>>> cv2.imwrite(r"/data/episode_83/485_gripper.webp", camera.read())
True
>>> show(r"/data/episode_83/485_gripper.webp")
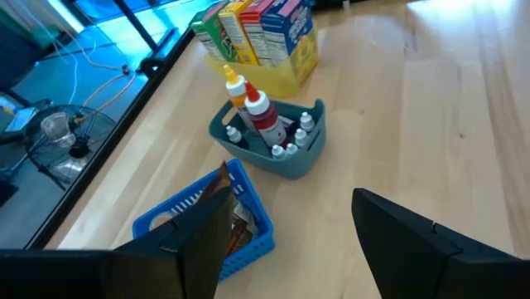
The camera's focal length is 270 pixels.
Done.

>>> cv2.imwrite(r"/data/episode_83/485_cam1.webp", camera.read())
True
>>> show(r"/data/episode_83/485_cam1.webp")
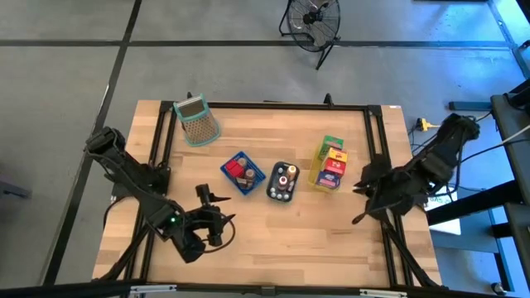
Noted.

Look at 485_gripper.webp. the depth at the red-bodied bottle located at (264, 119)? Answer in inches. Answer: 13.1
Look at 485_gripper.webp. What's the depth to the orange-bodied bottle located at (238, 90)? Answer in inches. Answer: 14.0
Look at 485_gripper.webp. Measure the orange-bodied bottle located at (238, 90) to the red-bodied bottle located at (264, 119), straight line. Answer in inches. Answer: 2.3
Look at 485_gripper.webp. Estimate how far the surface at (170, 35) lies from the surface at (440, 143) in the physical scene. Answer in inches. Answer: 137.2
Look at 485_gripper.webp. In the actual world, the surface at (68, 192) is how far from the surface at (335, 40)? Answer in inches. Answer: 22.3
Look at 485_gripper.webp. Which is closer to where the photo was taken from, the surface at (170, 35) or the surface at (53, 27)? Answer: surface at (170, 35)
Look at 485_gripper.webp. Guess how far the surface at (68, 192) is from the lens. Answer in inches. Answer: 19.0
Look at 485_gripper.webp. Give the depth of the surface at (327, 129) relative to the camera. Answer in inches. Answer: 15.1
